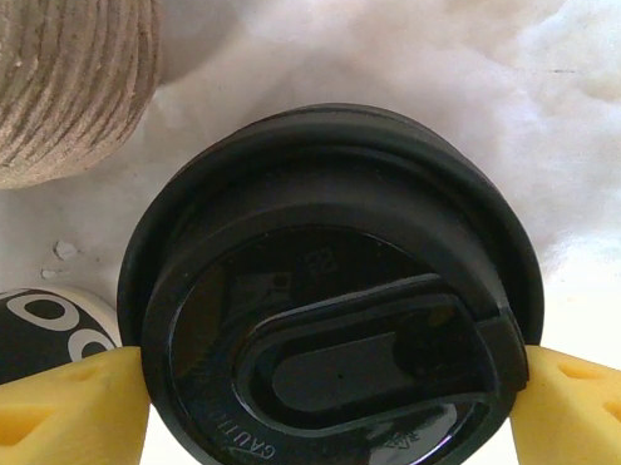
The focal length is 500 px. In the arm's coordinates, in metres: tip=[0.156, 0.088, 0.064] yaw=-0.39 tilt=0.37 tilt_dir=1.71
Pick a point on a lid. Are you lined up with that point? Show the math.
Lid: at (330, 301)
Spot straight below the gripper: (329, 373)
Offset right in the picture ≈ 0.001 m
Offset up in the picture ≈ 0.016 m
Picture right, in the arm's axes = (cos(yaw), sin(yaw)) = (cos(-0.39), sin(-0.39)) = (0.925, -0.380)
Picture up, in the arm's axes = (-sin(yaw), cos(yaw)) = (0.380, 0.925)
Move = offset right · picture right + offset up · picture up = 0.001 · (0.925, -0.380) + 0.016 · (0.380, 0.925) = (0.007, 0.014) m
New position = tip + move = (0.156, 0.088) + (0.007, 0.014) = (0.163, 0.102) m
Distance to move = √(0.007² + 0.014²) = 0.016 m
Lined up (within 0.02 m)? 0.016 < 0.02, so yes
